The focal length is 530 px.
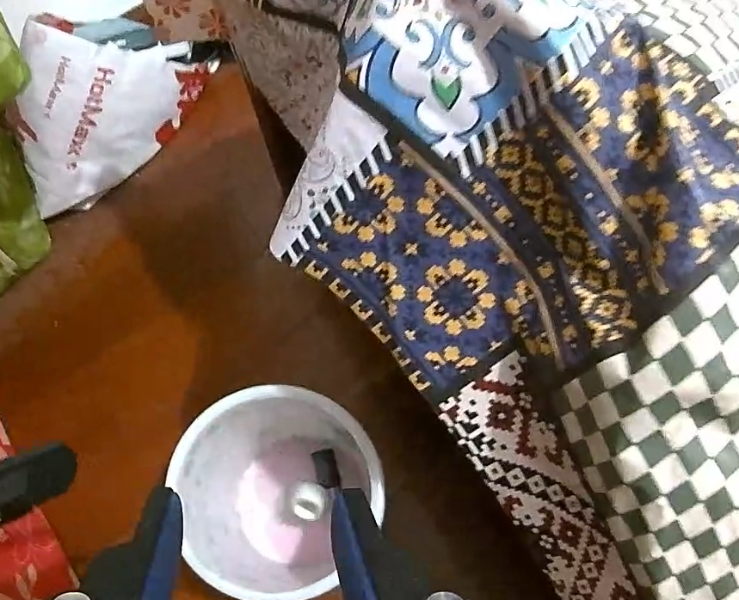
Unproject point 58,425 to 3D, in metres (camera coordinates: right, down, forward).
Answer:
(-0.424, 0.168, 0.624)

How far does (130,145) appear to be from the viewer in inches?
29.34

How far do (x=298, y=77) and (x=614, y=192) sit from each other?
0.225 m

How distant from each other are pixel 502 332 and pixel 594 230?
8.2 centimetres

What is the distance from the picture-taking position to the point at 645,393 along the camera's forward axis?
0.211 m

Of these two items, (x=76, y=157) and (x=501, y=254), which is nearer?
(x=501, y=254)

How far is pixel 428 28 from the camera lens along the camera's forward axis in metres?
0.226

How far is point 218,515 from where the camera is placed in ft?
1.623

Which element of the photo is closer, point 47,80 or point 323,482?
point 323,482

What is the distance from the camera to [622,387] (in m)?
0.219

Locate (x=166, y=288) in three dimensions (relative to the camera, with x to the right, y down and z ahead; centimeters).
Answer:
(-28.0, -2.0, 70.1)

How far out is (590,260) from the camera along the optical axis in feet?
0.793

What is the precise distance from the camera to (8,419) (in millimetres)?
628

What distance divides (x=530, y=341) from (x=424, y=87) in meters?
0.138

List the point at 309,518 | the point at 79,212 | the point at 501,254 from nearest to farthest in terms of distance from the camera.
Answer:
1. the point at 501,254
2. the point at 309,518
3. the point at 79,212

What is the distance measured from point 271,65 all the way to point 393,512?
0.475 metres

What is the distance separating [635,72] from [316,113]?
211 mm

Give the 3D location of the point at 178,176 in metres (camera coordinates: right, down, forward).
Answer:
(-0.289, -0.200, 0.777)

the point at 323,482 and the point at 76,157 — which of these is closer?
the point at 323,482

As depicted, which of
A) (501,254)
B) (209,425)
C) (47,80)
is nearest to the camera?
(501,254)

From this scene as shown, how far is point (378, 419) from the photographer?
61.9 centimetres

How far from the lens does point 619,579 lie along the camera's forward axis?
0.796 feet

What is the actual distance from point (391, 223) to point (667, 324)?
15.0cm
